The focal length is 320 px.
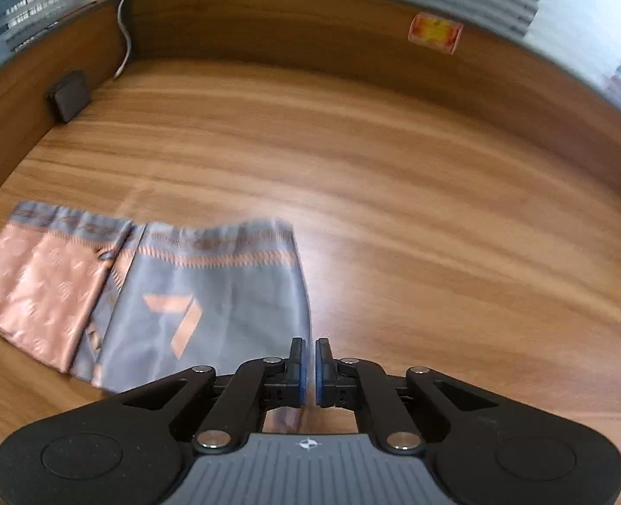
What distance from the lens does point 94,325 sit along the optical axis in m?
0.194

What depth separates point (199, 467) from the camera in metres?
0.045

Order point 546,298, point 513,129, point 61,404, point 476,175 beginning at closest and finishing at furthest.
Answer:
point 61,404
point 546,298
point 476,175
point 513,129

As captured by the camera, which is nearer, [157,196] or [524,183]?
[157,196]

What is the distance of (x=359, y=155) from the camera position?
318 millimetres

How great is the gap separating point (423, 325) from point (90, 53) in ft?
1.832

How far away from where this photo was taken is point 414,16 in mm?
314

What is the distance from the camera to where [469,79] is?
363mm

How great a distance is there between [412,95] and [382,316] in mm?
335

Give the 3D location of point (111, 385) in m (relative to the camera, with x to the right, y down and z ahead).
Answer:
(-0.130, 0.085, 0.169)

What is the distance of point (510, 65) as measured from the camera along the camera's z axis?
32.3 centimetres

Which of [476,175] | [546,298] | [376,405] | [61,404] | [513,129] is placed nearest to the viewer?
[376,405]

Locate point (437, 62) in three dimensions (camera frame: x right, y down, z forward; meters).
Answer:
(0.172, -0.260, 0.358)

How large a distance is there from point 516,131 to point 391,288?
0.365 meters

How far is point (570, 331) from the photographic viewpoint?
230mm

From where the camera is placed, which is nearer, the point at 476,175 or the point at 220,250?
the point at 220,250

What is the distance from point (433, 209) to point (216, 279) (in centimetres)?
20.4

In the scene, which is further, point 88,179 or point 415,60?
point 415,60

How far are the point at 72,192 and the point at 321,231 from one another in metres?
0.266

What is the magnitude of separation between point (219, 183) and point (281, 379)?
0.227 m

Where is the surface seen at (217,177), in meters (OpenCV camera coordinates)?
(-0.086, -0.071, 0.287)

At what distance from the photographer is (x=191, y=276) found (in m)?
0.222

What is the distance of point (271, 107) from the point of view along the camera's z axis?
354 millimetres
